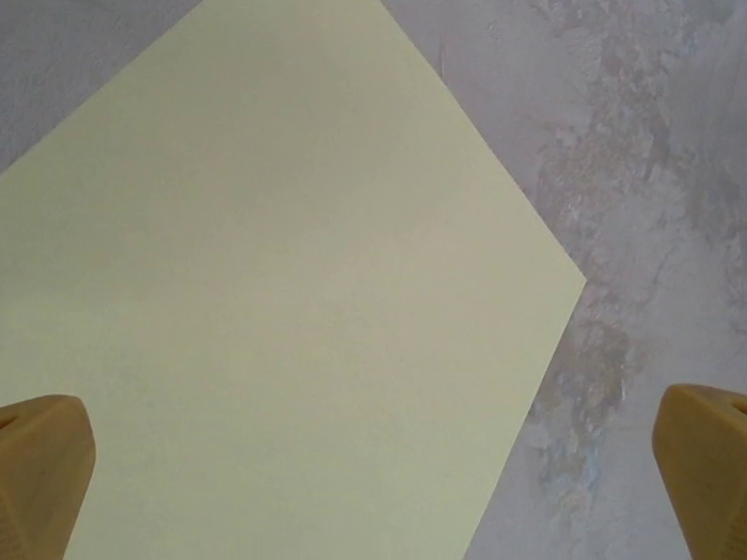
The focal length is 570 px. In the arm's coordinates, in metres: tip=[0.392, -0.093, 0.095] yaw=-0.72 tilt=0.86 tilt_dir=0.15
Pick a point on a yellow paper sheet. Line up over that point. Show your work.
Yellow paper sheet: at (301, 298)
Where the gripper would land: (195, 367)
Error right in the picture ≈ 0.032 m
Error up in the picture ≈ 0.018 m
Picture right, in the arm's axes = (cos(yaw), sin(yaw)) = (cos(-0.72), sin(-0.72)) = (0.752, -0.659)
Picture up, in the arm's axes = (-sin(yaw), cos(yaw)) = (0.659, 0.752)
Move = error right · picture right + error up · picture up = 0.032 · (0.752, -0.659) + 0.018 · (0.659, 0.752) = (0.036, -0.008) m
Goal = tip + move = (0.392, -0.093) + (0.036, -0.008) = (0.428, -0.101) m
Length of the move = √(0.036² + (-0.008)²) = 0.037 m
Lined up before moving (within 0.02 m)? 0.037 ≥ 0.02, so no
